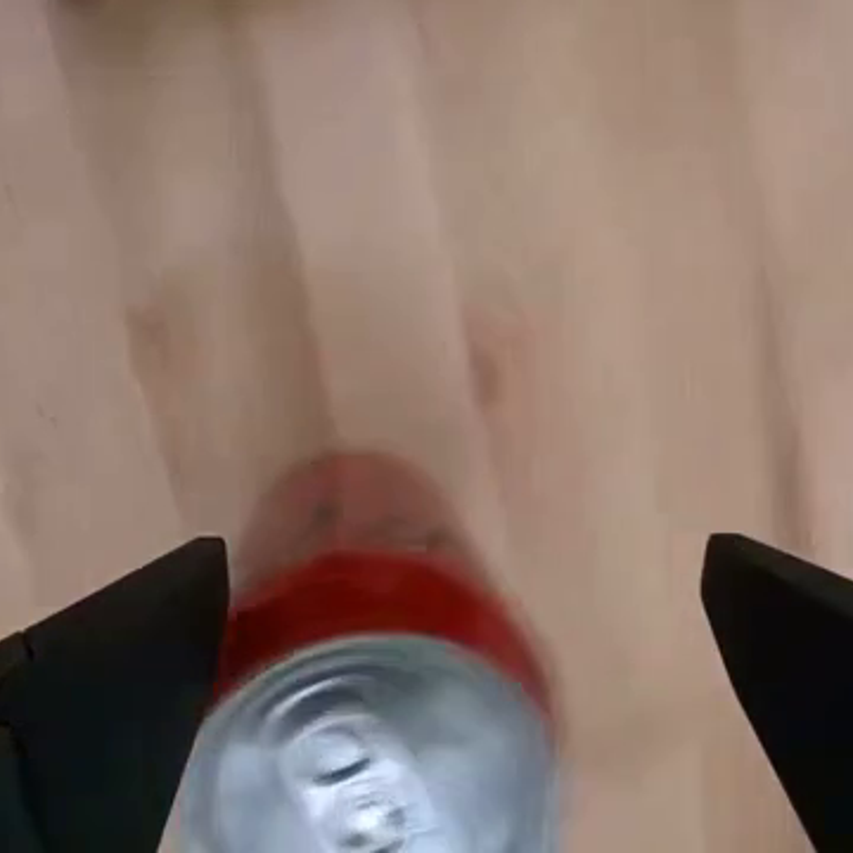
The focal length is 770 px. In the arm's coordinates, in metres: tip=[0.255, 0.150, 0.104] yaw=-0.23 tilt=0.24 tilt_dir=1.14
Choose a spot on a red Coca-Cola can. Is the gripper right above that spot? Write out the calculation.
Red Coca-Cola can: at (363, 690)
Going straight down, the gripper lands at: (419, 446)
Error right in the picture ≈ -0.015 m
Error up in the picture ≈ -0.018 m
Picture right, in the arm's axes = (cos(yaw), sin(yaw)) = (cos(-0.23), sin(-0.23)) = (0.974, -0.228)
Picture up, in the arm's axes = (-sin(yaw), cos(yaw)) = (0.228, 0.974)
Move = error right × picture right + error up × picture up = -0.015 × (0.974, -0.228) + (-0.018) × (0.228, 0.974) = (-0.019, -0.014) m
Target = tip + move = (0.255, 0.150) + (-0.019, -0.014) = (0.236, 0.136) m
Distance to move = √((-0.019)² + (-0.014)²) = 0.024 m
Lined up (within 0.02 m)? 0.024 ≥ 0.02, so no
